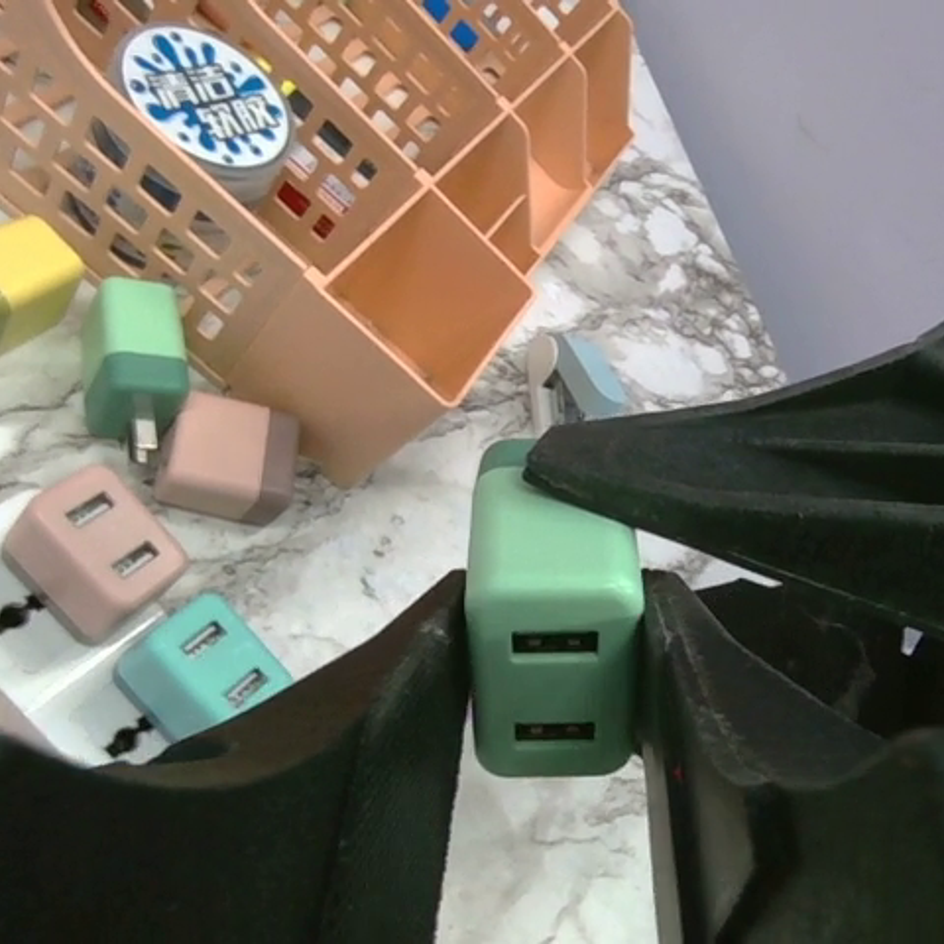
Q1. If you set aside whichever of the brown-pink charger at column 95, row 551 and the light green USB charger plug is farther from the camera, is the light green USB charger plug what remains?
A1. Yes.

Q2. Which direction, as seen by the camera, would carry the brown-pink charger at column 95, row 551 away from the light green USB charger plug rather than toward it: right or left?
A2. Left.

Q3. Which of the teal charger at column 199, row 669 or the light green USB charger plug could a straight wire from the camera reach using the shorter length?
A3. The light green USB charger plug.

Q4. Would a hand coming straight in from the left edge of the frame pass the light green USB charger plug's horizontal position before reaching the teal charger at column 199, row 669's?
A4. No.

